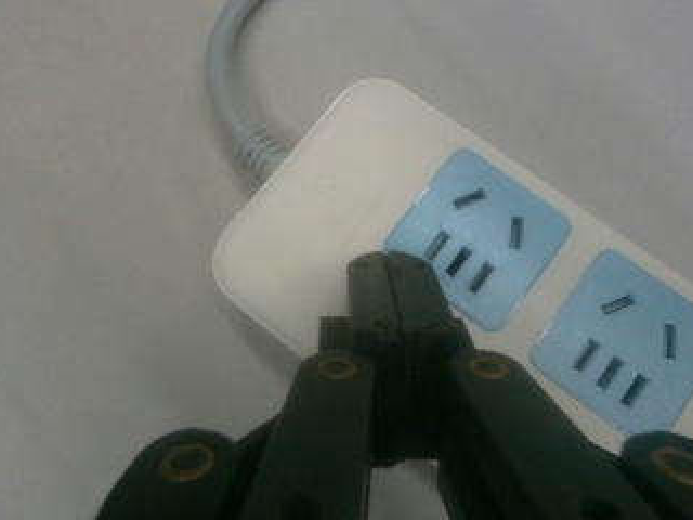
white power strip visible? Answer: Yes.
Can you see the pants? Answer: No.
Work out whether the spot at 397,133 or the spot at 460,462 is the more distant one. Answer in a sentence. Answer: That's the spot at 397,133.
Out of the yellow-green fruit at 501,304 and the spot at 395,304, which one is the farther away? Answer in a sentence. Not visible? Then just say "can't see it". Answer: can't see it
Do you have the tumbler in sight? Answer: No.
